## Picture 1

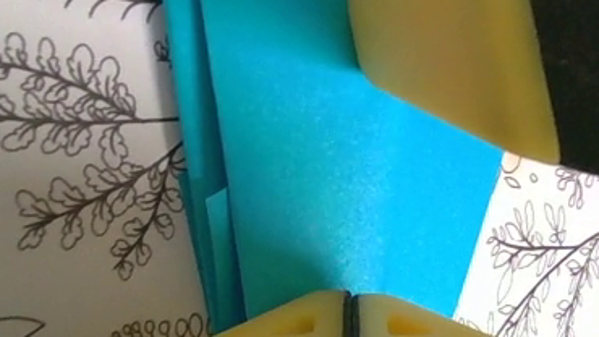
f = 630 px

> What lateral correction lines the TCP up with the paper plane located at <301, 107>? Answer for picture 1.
Left by 8 millimeters
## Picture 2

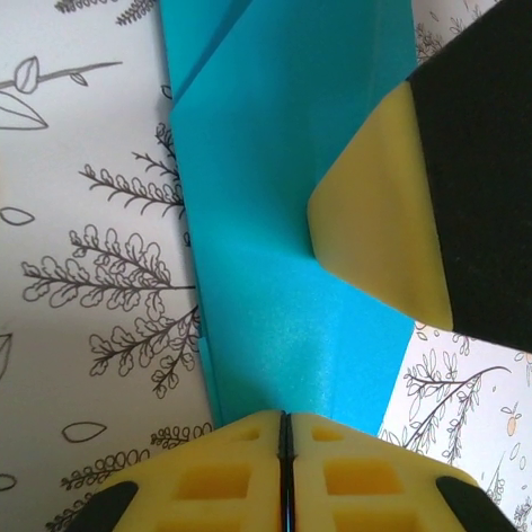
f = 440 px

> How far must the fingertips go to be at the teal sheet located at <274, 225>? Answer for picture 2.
Approximately 45 millimeters
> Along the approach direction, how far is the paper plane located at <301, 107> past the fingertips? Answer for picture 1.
Approximately 20 millimeters
